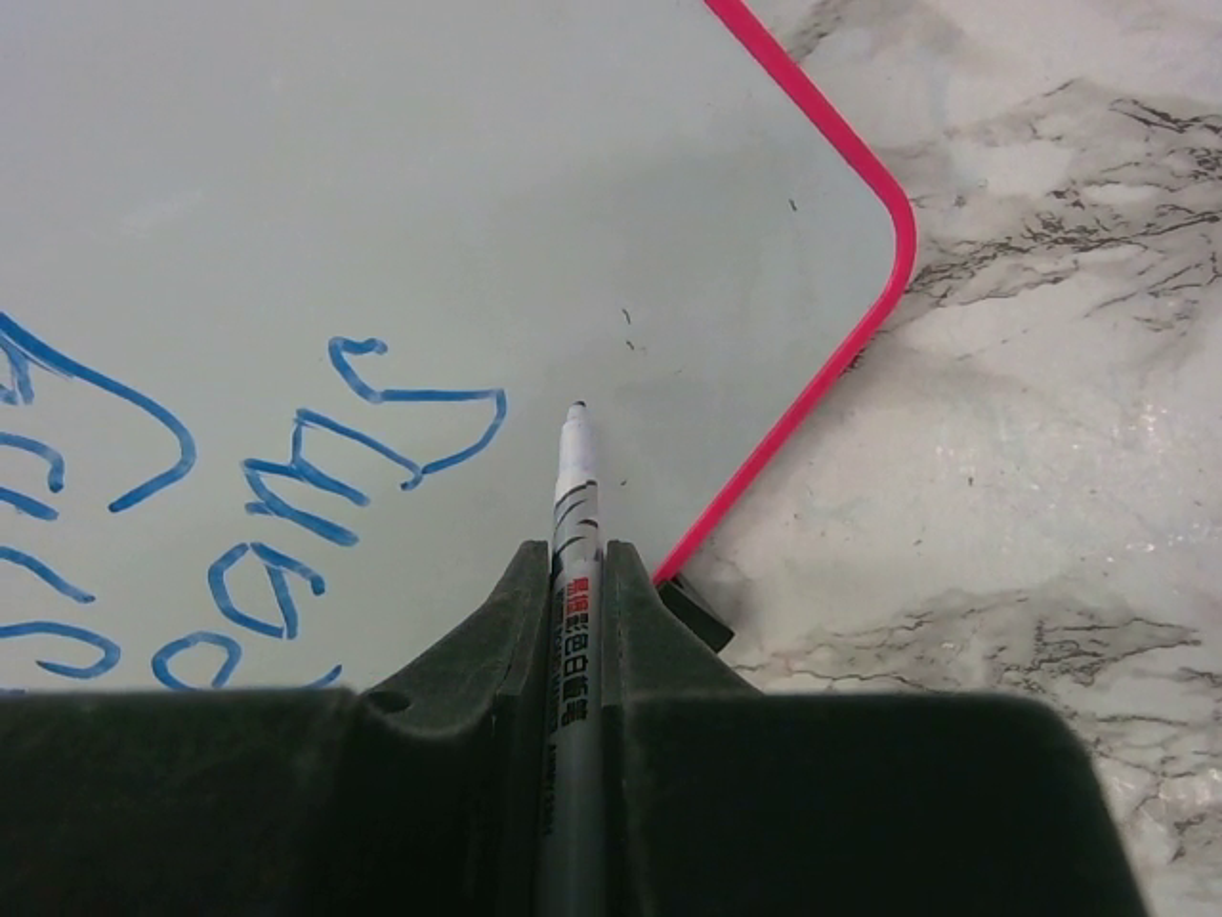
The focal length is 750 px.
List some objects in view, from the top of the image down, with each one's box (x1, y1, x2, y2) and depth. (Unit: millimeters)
whiteboard with pink border: [0, 0, 915, 690], 197 mm
black plastic part: [0, 543, 1144, 917], 128 mm
black plastic part: [657, 575, 733, 651], 224 mm

